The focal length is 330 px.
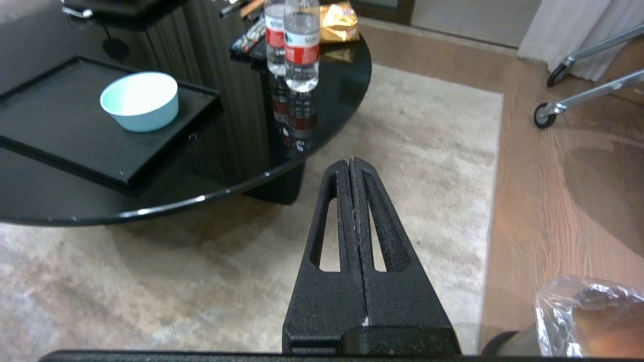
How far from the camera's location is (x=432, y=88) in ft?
4.84

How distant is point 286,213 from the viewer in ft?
3.23

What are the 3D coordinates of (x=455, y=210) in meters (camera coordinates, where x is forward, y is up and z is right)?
(1.016, -0.091, 0.421)

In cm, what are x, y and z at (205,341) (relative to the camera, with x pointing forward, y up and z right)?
(73.8, -36.7, -26.8)

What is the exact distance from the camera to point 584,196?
1079mm

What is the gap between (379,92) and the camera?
1.44 metres

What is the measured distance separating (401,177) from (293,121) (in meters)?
0.62

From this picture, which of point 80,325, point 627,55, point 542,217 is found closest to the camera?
point 80,325

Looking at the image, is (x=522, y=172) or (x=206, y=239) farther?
(x=522, y=172)

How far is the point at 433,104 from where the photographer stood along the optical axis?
139.2cm

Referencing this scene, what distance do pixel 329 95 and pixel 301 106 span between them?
6.7 centimetres

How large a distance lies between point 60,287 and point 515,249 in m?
1.24

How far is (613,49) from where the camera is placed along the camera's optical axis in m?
1.46

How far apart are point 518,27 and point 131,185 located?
7.563 feet

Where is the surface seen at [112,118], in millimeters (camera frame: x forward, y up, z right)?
(564, 110, -367)

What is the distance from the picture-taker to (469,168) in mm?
1143

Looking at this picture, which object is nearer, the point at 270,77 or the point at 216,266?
the point at 270,77

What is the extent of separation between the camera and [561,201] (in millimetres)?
1062

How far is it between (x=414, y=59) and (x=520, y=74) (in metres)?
0.53

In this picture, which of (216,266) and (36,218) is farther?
(216,266)

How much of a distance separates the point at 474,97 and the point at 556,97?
1.319 feet

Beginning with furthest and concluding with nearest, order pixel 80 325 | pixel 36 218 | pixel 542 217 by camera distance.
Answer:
pixel 542 217 > pixel 80 325 > pixel 36 218

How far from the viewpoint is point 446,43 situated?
1787 millimetres
